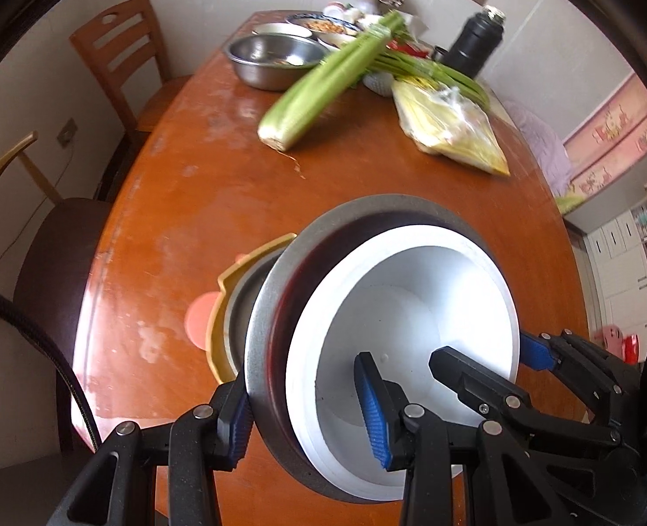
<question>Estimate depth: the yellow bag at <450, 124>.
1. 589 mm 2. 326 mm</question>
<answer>2. 326 mm</answer>
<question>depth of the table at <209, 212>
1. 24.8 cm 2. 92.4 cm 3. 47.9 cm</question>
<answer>1. 24.8 cm</answer>
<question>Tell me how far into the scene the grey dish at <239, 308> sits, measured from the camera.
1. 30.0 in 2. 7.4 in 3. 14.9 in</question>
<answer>2. 7.4 in</answer>
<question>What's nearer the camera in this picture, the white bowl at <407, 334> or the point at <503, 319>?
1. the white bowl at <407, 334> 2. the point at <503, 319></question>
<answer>2. the point at <503, 319></answer>
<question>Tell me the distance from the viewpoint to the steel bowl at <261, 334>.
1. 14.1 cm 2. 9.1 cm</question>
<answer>2. 9.1 cm</answer>
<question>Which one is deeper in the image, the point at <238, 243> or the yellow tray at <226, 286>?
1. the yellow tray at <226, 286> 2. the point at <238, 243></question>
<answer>2. the point at <238, 243></answer>
